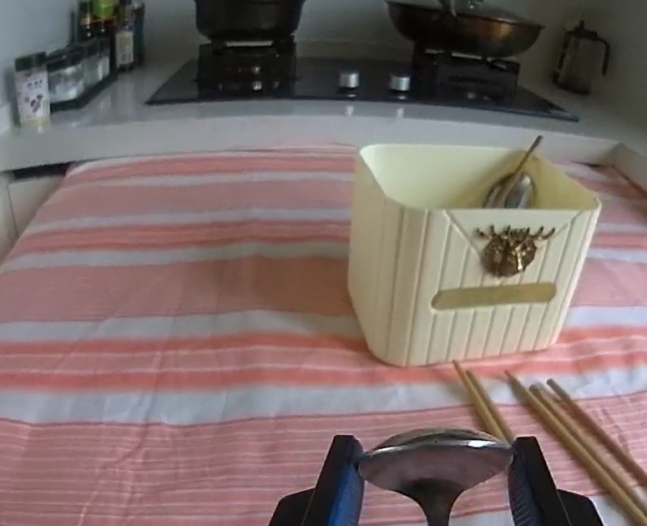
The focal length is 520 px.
Can you tell if the metal spoon at (437, 467) is closer to the camera than the tabletop at (169, 352)? Answer yes or no.
Yes

How far is the tabletop at (169, 352) away from pixel (155, 17), in centimetres?
About 105.6 cm apart.

So how far is the metal spoon at (437, 467) from pixel (448, 76), in centimetres?
It's about 95.0 cm.

